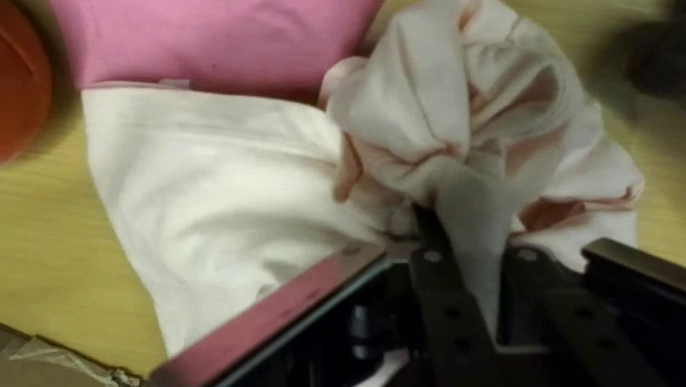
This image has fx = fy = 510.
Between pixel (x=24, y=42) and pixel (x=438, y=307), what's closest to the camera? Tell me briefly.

The closer one is pixel (x=438, y=307).

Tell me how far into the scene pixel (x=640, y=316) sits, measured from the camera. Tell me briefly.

11.2 centimetres or so.

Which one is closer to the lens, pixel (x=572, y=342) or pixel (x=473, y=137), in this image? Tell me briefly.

Should be pixel (x=572, y=342).

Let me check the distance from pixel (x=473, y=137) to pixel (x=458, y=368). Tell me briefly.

Roughly 8.2 centimetres in a straight line.

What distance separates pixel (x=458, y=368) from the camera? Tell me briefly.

8.0 centimetres.

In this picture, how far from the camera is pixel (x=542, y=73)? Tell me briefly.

Its depth is about 14.3 centimetres.

